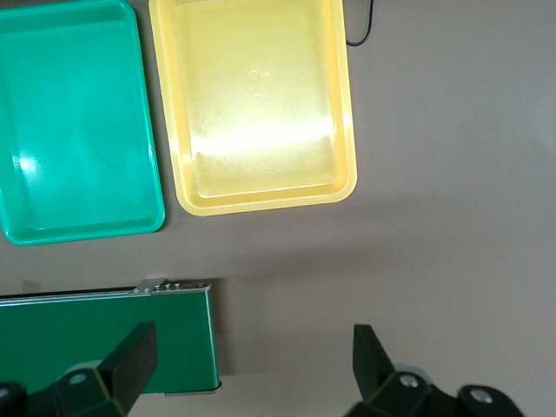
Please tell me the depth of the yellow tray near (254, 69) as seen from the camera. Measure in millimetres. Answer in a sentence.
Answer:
The distance from the camera to the yellow tray is 495 mm.
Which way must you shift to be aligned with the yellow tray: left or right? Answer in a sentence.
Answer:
The lateral correction needed for the yellow tray is to the left.
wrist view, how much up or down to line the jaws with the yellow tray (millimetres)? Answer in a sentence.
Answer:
In the gripper's frame, the yellow tray sits relative to its pointing line, up or down, at 227 mm up.
